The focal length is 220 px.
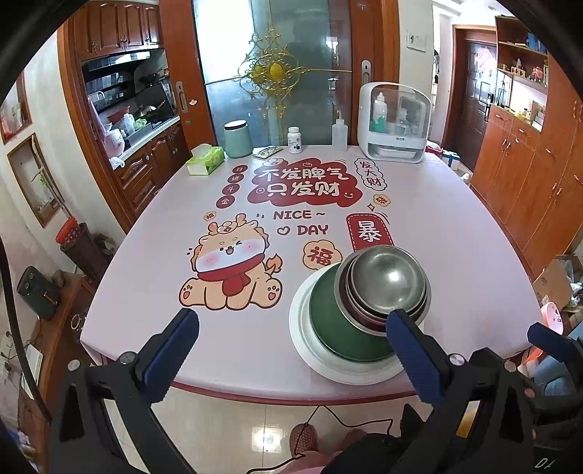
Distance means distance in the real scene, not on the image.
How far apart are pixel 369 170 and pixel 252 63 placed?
62.4 cm

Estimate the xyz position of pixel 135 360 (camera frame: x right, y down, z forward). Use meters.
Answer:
(-0.058, 0.042, 0.061)

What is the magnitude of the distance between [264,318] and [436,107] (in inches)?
143.36

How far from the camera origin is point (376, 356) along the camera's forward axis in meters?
0.273

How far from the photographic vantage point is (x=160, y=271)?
1.491 feet

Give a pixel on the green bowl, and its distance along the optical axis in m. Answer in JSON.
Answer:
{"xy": [327, 320], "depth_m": 0.314}

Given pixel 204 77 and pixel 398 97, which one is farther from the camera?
pixel 204 77

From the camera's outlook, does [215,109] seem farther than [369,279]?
Yes

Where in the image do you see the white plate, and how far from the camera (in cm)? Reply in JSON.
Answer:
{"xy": [302, 339], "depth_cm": 31.9}

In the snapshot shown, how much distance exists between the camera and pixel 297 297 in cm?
37.3

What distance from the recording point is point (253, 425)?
77.0cm

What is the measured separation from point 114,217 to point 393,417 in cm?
201.0

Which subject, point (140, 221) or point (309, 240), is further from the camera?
point (140, 221)

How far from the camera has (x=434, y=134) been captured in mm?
2571

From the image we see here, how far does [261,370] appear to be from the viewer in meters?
0.306

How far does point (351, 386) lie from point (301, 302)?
16.1cm

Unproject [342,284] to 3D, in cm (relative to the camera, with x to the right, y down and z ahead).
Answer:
(7.4, 5.2, 30.8)

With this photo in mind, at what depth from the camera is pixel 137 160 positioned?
133.8 cm

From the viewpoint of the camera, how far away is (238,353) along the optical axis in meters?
0.327
